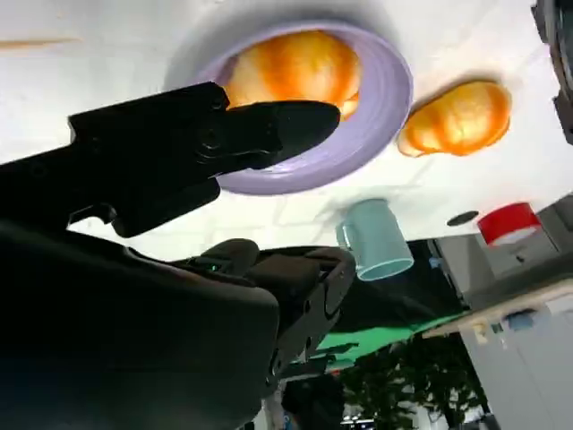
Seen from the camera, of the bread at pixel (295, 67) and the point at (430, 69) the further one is the point at (430, 69).
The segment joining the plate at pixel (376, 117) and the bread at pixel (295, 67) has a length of 5.0 inches.
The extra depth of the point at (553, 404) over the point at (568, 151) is 53.9 inches.
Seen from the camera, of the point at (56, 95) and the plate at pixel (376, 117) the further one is the plate at pixel (376, 117).
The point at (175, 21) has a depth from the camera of 8.3 inches.
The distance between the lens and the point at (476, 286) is 76.6 inches.
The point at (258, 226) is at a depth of 19.6 inches.
